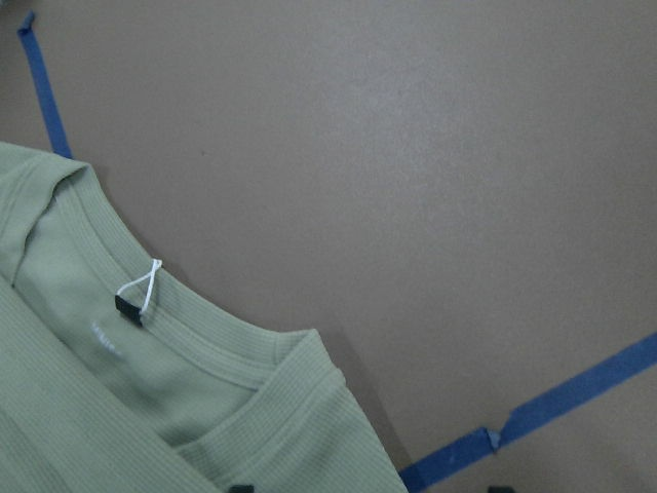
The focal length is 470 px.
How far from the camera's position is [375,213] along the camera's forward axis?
22.2cm

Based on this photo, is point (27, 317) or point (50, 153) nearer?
point (27, 317)

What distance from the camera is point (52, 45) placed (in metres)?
0.307

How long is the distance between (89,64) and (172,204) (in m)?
0.123

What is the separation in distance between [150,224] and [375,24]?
0.163 m

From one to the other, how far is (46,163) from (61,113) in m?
0.037

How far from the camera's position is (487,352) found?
190 millimetres

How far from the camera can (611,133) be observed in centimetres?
21.4

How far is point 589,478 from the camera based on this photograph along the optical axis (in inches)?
6.60

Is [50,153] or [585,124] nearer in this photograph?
[585,124]

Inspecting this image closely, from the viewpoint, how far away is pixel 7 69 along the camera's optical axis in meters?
0.308

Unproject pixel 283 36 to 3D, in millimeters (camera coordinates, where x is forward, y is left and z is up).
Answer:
(271, 26, 119)

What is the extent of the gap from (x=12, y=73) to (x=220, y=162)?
172 mm

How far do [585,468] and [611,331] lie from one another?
0.052 m

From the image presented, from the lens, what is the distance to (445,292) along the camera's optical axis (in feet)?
0.666

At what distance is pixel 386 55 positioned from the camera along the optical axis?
25.3 cm

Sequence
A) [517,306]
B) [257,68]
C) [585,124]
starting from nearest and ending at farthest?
[517,306]
[585,124]
[257,68]

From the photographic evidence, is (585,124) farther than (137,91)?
No

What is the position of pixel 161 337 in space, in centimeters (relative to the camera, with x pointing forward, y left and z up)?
(22.1, 7.8, -4.3)

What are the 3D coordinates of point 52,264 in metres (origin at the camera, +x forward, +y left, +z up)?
(0.248, 0.145, -0.010)

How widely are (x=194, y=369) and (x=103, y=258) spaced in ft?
0.262

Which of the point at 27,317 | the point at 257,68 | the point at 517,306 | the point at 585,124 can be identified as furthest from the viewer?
the point at 257,68

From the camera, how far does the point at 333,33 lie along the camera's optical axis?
265 mm
